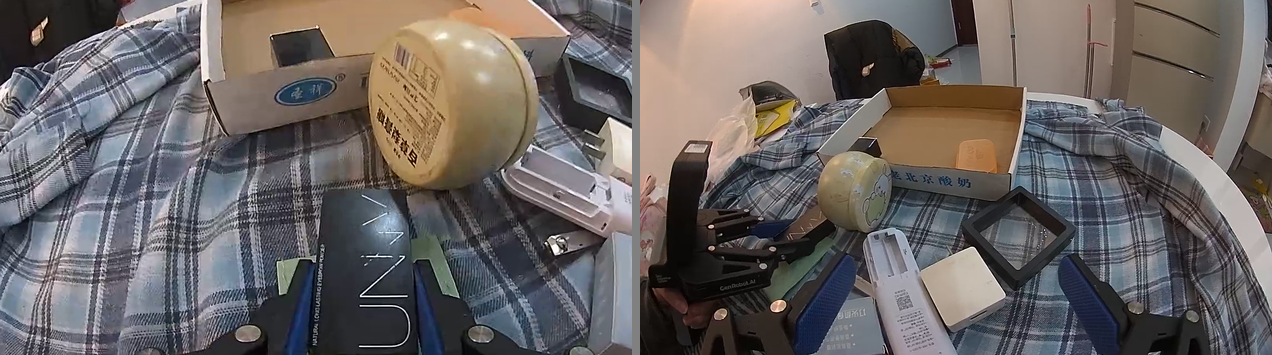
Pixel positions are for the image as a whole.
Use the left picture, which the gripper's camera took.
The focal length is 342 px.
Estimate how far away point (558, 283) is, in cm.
12.9
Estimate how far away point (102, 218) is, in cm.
14.5
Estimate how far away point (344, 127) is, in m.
0.18
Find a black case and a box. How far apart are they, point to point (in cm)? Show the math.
Black case: pixel (366, 279), depth ≈ 11.0 cm
Box: pixel (253, 106), depth ≈ 16.1 cm
Difference in the image plane ≈ 9.0 cm
Depth difference = 16.1 − 11.0 = 5.1 cm
Distance = √(difference in the image plane² + depth difference²) = √(9.0² + 5.1²) = 10.3 cm
